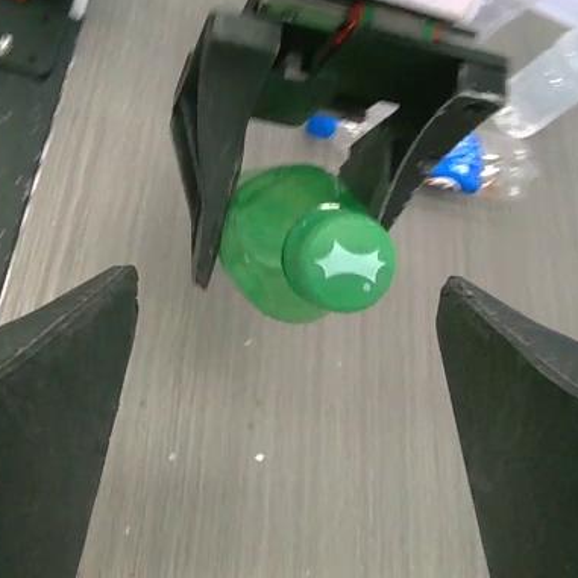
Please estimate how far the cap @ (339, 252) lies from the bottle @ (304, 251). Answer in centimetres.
around 1.0 cm
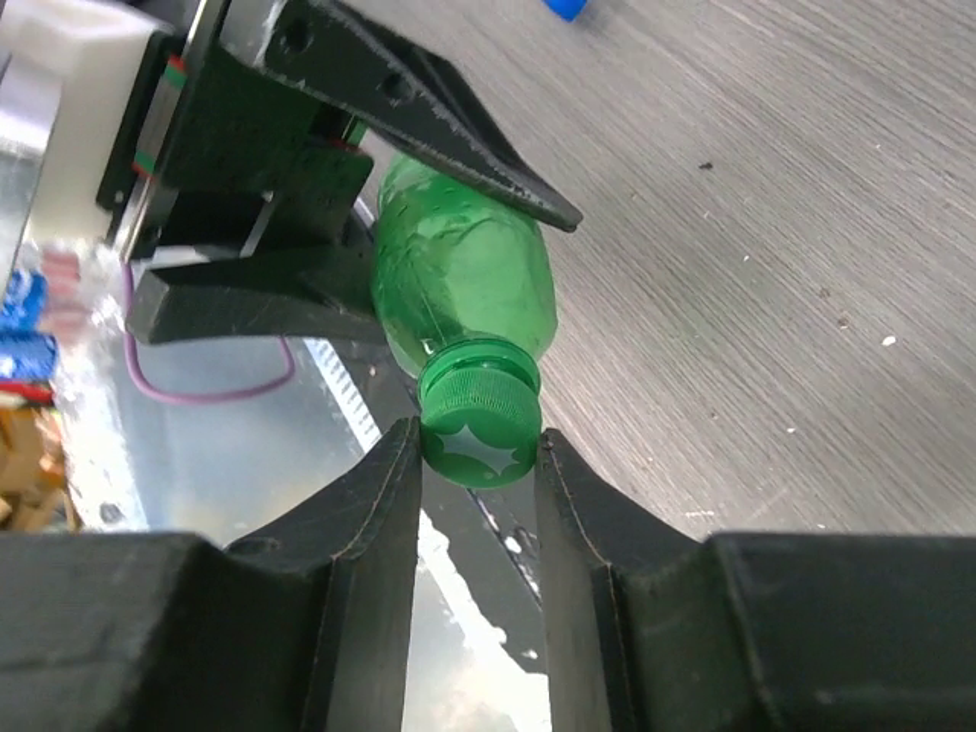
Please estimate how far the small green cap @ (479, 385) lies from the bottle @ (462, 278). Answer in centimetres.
around 4.3 cm
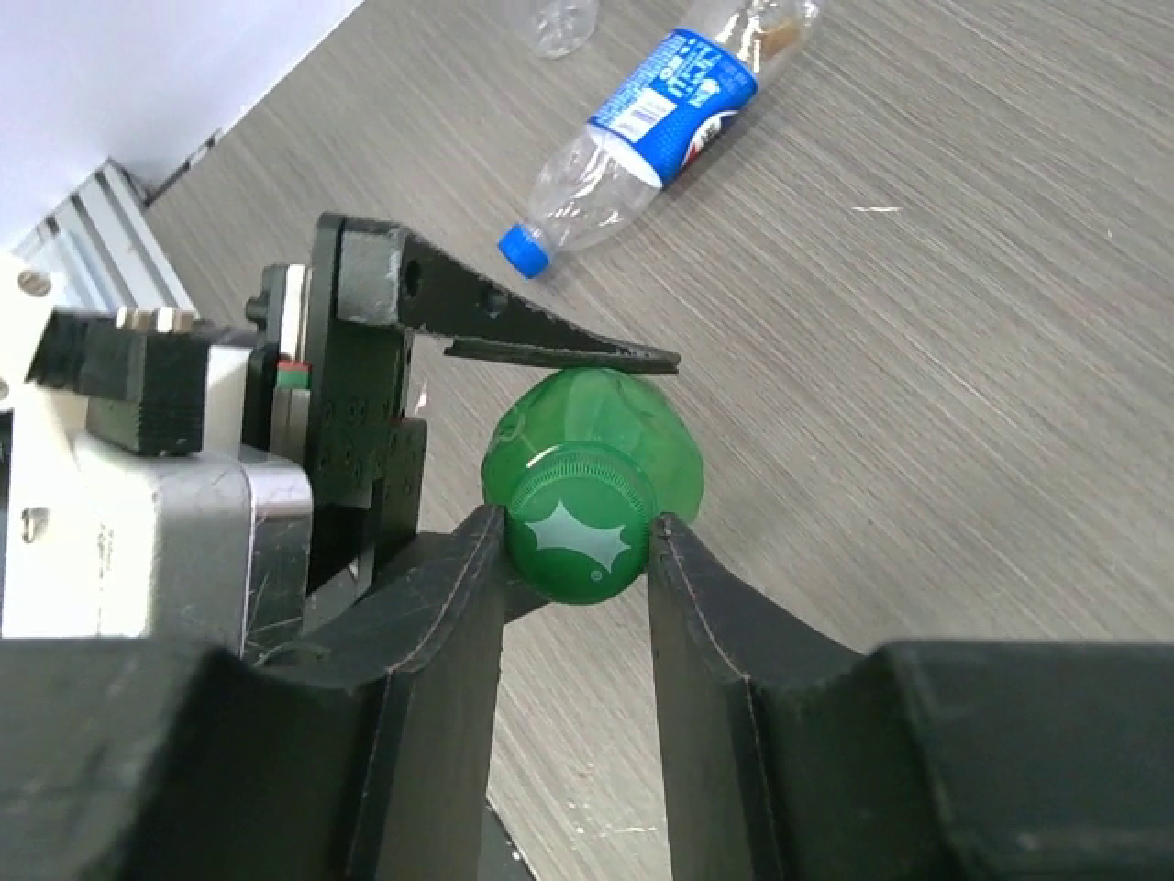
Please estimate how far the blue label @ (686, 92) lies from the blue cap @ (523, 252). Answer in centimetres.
around 12.8 cm
